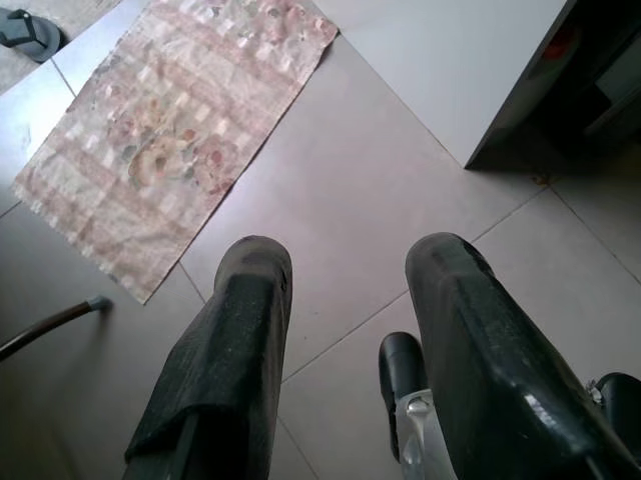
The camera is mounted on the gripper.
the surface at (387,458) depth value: 63 cm
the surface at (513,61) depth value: 39 cm
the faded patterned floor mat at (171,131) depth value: 77 cm
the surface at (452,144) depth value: 65 cm
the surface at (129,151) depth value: 77 cm
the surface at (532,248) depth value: 64 cm
